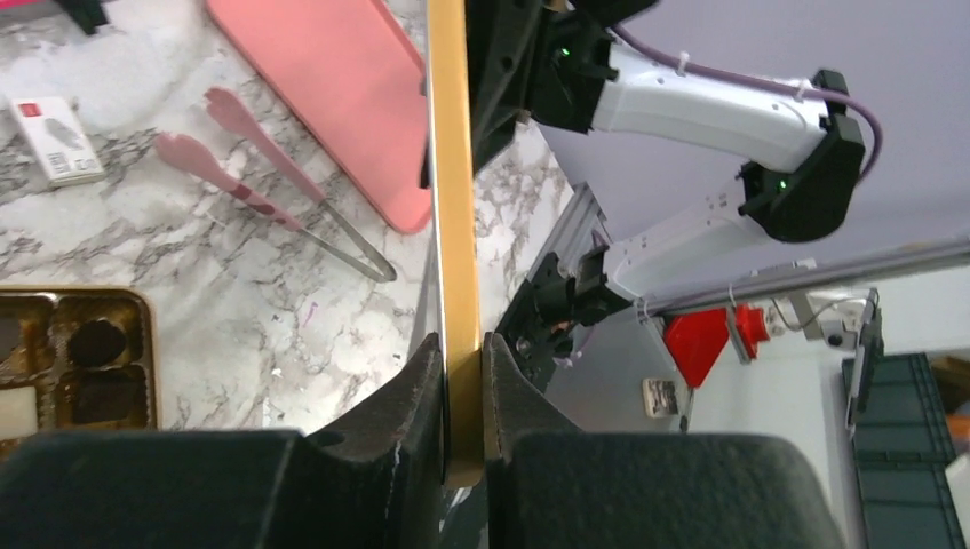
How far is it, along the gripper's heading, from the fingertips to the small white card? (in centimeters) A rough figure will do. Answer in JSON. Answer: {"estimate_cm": 20}
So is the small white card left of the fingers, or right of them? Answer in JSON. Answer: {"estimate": "left"}
